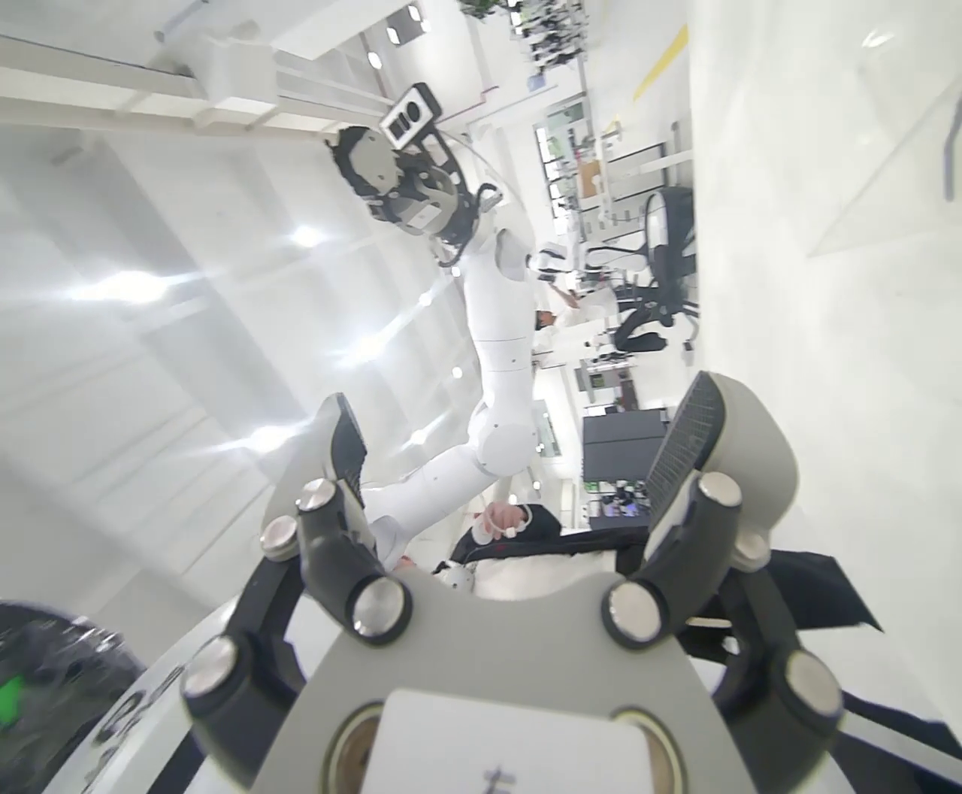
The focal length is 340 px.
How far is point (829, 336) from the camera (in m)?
0.192
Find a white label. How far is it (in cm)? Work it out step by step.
Location: (436, 743)
Edge pixels: (376, 741), (645, 741)
Span in pixels = 645 - 376 = 269 px
Actual span ≈ 3.7 cm
Depth = focal length * actual span / span in pixels = 340 * 3.7 / 269 = 4.7 cm
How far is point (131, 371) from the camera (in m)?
3.444
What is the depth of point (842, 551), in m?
0.209
